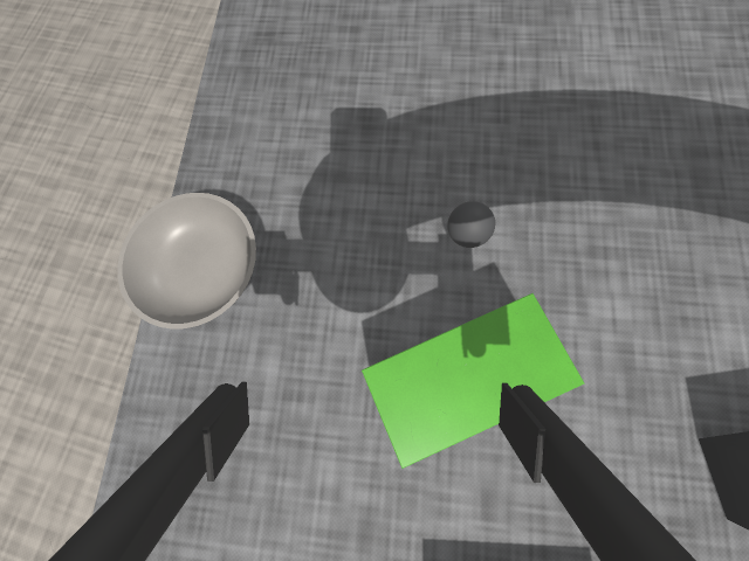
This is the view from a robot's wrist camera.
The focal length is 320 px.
> You're trying to reach the block near (467, 378). Move left or right?
right
> need the TCP aimed at the point at (382, 75), camera frame up or down?
up
> How far are the gripper fingertips from the ball near (471, 224)? Report lengths in centimetres. Just the number.
11.8
> Please give the horizontal and the vertical move that line up the jaws with the bowl near (186, 261). Report lengths in centimetres. Just the number. Use signs: + is right and up.
[-12.3, 3.5]
